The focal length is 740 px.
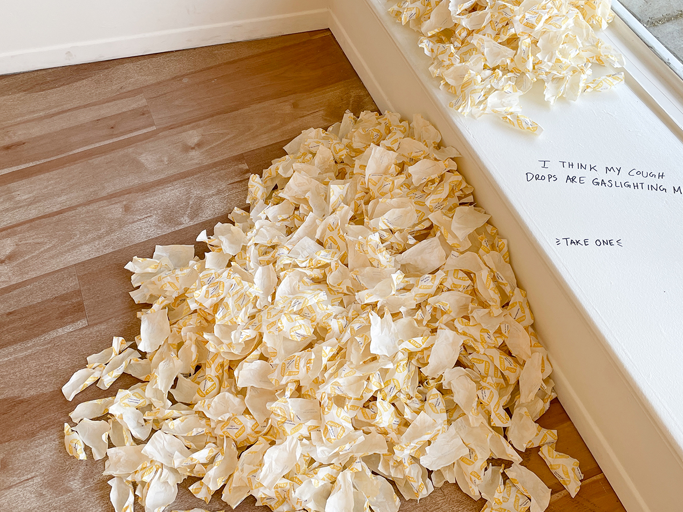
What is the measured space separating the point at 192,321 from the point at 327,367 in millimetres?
284

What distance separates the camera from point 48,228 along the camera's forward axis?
5.53 feet

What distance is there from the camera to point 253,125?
6.09ft

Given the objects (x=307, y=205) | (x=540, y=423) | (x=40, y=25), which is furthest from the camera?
(x=40, y=25)

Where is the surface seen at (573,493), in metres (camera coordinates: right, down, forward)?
(0.38, 0.39, 1.23)

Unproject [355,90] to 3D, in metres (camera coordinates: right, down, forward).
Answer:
(0.04, -0.43, 1.92)

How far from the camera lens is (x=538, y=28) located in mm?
1389

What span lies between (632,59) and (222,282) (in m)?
0.93

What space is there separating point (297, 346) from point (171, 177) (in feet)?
2.09

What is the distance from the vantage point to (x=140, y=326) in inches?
59.5

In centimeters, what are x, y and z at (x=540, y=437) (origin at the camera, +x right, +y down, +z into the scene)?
(34, 31, 128)

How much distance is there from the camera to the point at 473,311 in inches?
53.0

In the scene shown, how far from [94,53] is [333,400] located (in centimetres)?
129

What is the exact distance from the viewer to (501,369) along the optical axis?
1313mm

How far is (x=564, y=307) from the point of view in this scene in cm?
121

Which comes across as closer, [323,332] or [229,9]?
[323,332]

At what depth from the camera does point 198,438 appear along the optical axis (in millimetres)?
1324

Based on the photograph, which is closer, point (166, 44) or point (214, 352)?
point (214, 352)

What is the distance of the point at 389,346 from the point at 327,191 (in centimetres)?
42

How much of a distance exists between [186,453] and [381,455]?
34cm

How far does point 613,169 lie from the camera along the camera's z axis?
1.29 meters

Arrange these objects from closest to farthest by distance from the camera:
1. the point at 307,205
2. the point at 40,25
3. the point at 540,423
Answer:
the point at 540,423
the point at 307,205
the point at 40,25

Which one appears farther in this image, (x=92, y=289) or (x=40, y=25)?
(x=40, y=25)
